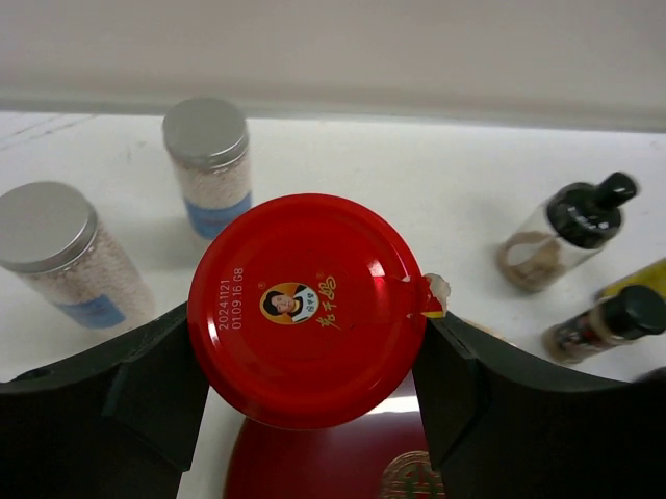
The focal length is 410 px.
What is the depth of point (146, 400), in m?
0.089
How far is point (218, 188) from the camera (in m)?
0.301
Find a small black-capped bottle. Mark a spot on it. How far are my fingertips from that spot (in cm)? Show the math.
Where the fingertips would meet: pixel (312, 300), depth ≈ 14.9 cm
Small black-capped bottle: pixel (572, 226), depth ≈ 33.8 cm
Ahead = object depth - fingertip depth = 33.8 - 14.9 = 18.9 cm
Right of the fingertips ≈ 21.2 cm
Down from the fingertips ≈ -4.1 cm
Straight-line distance = sqrt(ahead^2 + right^2 + down^2) = sqrt(18.9^2 + 21.2^2 + (-4.1)^2) = 28.7 cm
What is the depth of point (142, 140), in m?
0.458
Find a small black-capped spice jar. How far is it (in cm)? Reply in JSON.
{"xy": [630, 316], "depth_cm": 30.1}
